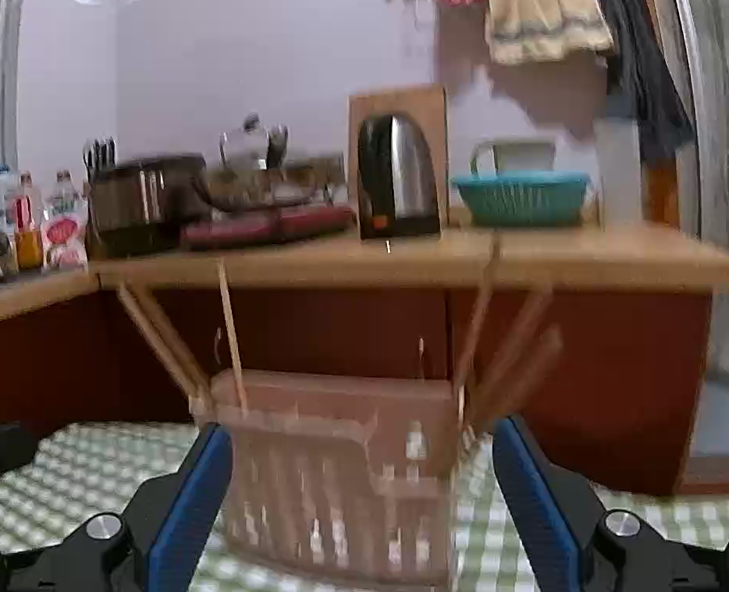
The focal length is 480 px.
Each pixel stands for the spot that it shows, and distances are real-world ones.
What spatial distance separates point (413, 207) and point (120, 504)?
638mm

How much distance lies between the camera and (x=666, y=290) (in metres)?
0.531

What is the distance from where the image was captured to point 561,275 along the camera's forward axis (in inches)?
22.20

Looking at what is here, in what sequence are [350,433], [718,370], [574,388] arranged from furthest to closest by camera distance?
[718,370]
[574,388]
[350,433]

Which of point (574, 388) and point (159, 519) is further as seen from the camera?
point (574, 388)

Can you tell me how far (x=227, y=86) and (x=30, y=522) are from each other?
1.302m

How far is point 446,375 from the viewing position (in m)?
0.672

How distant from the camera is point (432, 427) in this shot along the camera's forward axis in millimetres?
318

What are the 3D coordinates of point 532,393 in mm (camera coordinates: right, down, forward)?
(234, 134, 629)

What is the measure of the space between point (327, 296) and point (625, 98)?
0.783m

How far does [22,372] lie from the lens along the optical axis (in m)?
0.718

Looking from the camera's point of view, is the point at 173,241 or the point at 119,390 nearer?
the point at 119,390

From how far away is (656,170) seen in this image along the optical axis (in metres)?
0.926

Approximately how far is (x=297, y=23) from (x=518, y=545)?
134.9 cm

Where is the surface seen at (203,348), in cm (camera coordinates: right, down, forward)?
(-29.1, 9.3, 83.0)

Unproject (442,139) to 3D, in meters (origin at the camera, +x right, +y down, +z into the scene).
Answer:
(0.187, -0.378, 1.104)

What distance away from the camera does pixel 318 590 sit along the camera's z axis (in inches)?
12.13

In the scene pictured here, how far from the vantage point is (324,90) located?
4.018 ft

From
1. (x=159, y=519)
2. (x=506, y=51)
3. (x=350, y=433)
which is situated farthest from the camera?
(x=506, y=51)

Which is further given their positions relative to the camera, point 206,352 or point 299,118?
point 299,118

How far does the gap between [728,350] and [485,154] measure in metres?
1.032

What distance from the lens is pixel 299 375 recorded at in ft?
2.505

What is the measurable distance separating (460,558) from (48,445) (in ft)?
1.805
